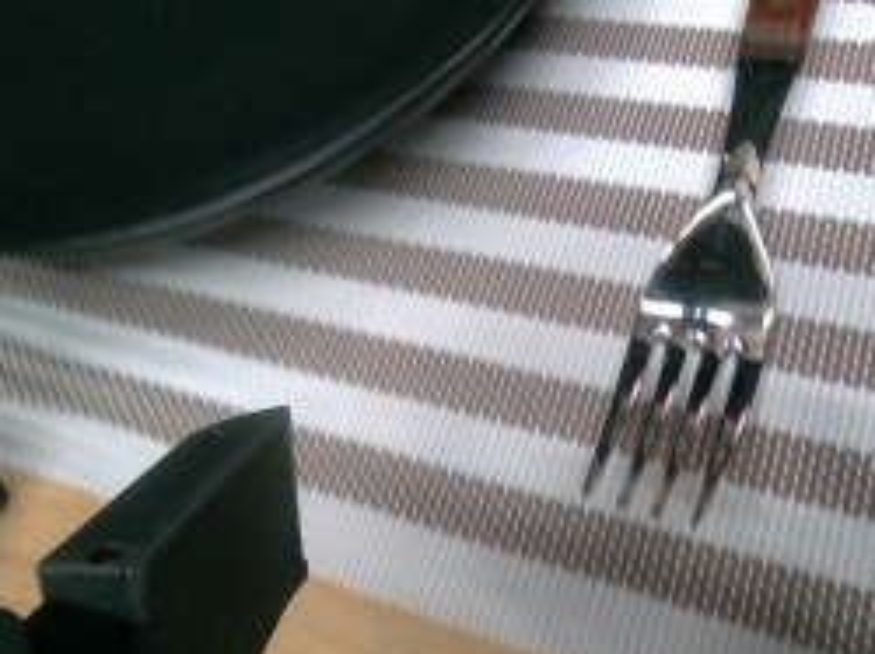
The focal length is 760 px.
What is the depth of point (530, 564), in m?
0.132
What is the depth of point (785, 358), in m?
0.136
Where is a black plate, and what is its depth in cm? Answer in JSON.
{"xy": [57, 127], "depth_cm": 18.5}
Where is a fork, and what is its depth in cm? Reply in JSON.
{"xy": [705, 306], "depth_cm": 13.8}
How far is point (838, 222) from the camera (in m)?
0.144
